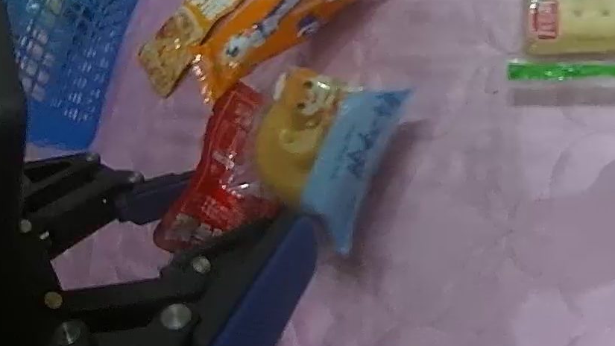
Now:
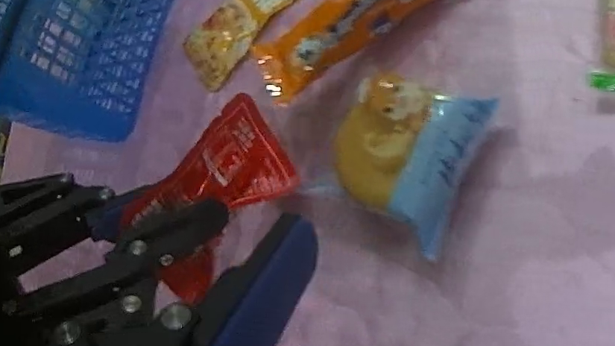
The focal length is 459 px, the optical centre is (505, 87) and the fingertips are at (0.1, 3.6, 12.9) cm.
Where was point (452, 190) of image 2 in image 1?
[362, 184]
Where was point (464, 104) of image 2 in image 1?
[372, 96]
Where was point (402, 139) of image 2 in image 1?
[313, 134]
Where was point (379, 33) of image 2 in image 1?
[306, 32]
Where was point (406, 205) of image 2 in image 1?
[317, 200]
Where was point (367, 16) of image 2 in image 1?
[293, 14]
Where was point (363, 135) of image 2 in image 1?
[279, 131]
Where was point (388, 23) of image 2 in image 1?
[314, 22]
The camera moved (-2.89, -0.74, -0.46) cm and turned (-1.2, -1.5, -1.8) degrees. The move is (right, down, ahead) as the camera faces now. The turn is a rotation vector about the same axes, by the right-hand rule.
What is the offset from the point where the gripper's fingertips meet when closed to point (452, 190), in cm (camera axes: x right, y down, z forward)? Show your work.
Match in image 1: (362, 184)
Lens distortion: too large to triangulate
Estimated depth ≈ 17.7 cm
Right of the camera = (x − centre x) × depth / focal length = (452 − 505) × 17.7 / 459 = -2.0 cm
Down from the camera = (y − centre y) × depth / focal length = (190 − 87) × 17.7 / 459 = 4.0 cm
From the fingertips = (right, down, depth) − fingertips = (-2.0, 4.0, 17.7) − (0.1, 3.6, 12.9) = (-2.1, 0.4, 4.8) cm
Between the fingers? no
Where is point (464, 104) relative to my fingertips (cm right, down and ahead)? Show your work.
Match in image 1: (372, 96)
Lens distortion: small
With the camera's turn undone = (372, 96) rotated by (1.2, 1.5, 1.8) degrees = (385, 82)
Disparity in x = 385 − 464 = -79 px
Pixels from centre = 385 − 505 = -120 px
Depth = (focal length × move right − pixels from centre × move ahead) / disparity = (459 × (-2.89) − (-120) × (-0.46)) / (-79) = (-1326.51 − 55.2) / (-79) = -1381.71 / (-79) = 17.5 cm
Right of the camera = (x − centre x) × depth / focal length = (464 − 505) × 17.5 / 459 = -1.6 cm
Down from the camera = (y − centre y) × depth / focal length = (104 − 87) × 17.5 / 459 = 0.6 cm
From the fingertips = (right, down, depth) − fingertips = (-1.6, 0.6, 17.5) − (0.1, 3.6, 12.9) = (-1.7, -3.0, 4.6) cm
Between the fingers? no
